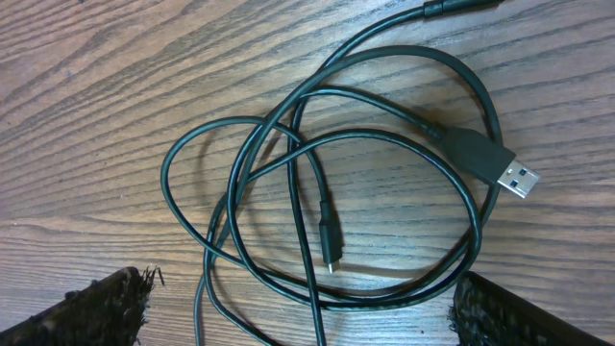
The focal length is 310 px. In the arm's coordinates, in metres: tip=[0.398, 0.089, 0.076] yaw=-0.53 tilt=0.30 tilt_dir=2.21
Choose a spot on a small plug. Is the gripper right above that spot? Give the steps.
Small plug: pixel (330, 227)
Spot straight below the gripper: (347, 190)
Error right in the picture ≈ -0.008 m
Error up in the picture ≈ -0.021 m
Picture right, in the arm's axes = (cos(yaw), sin(yaw)) = (cos(-0.53), sin(-0.53)) = (0.863, -0.506)
Picture up, in the arm's axes = (-sin(yaw), cos(yaw)) = (0.506, 0.863)
Move = error right × picture right + error up × picture up = -0.008 × (0.863, -0.506) + (-0.021) × (0.506, 0.863) = (-0.018, -0.014) m
New position = tip + move = (0.398, 0.089) + (-0.018, -0.014) = (0.380, 0.075) m
Length of the move = √((-0.018)² + (-0.014)²) = 0.023 m
Lined up (within 0.02 m)? 0.023 ≥ 0.02, so no
